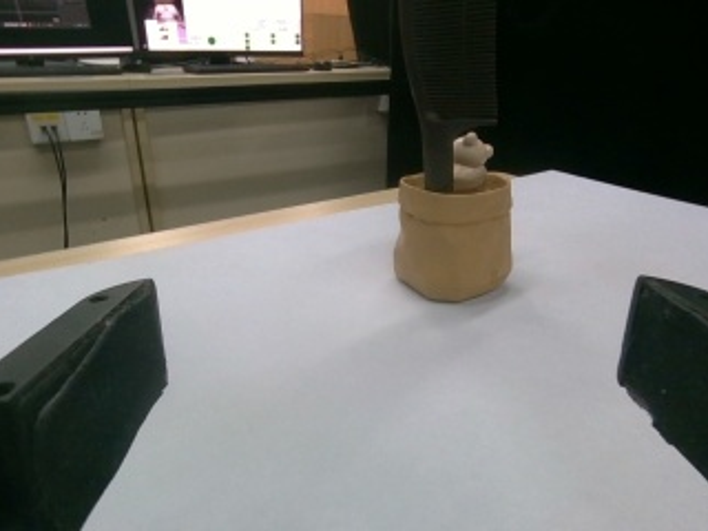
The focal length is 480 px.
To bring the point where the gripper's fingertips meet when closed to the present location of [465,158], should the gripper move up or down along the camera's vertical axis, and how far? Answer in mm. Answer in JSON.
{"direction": "up", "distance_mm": 84}

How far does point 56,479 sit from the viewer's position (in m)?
0.060

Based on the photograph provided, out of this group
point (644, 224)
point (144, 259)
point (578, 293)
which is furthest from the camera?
point (644, 224)

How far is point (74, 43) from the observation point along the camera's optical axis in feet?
4.771

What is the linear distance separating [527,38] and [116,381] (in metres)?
1.531

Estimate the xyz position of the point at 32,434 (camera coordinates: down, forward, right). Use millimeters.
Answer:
(20, 56, -39)

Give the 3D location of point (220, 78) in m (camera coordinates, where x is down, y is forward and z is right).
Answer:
(-0.548, 1.396, -0.394)

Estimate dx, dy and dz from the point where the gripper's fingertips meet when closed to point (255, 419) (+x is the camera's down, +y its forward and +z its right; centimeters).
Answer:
(6.6, 11.4, -5.4)

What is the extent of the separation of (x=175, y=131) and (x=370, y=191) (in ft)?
2.588

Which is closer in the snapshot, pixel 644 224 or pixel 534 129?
pixel 644 224

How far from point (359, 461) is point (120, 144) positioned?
1353 mm

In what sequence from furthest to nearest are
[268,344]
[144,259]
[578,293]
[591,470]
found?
[144,259] → [578,293] → [268,344] → [591,470]

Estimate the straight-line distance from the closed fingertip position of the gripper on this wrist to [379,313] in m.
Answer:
0.207

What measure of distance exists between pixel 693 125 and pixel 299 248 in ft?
2.868

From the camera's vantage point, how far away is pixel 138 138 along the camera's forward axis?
1.349 m

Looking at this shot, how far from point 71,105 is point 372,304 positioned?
3.943 feet

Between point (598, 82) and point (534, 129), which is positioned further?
point (534, 129)

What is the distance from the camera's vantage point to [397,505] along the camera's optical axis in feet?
0.616

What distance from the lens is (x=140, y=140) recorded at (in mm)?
1357

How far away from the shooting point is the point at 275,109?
1562 millimetres

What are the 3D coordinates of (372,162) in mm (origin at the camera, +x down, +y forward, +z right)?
(-401, 1878, 72)

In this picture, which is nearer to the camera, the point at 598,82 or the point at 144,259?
the point at 144,259

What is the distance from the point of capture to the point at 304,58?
1.862 m

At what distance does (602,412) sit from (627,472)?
37 millimetres

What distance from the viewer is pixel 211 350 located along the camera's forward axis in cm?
27.7

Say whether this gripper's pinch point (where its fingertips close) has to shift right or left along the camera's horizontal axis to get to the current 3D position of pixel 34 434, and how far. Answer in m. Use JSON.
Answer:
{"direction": "left", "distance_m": 0.046}

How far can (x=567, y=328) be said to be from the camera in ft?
1.009
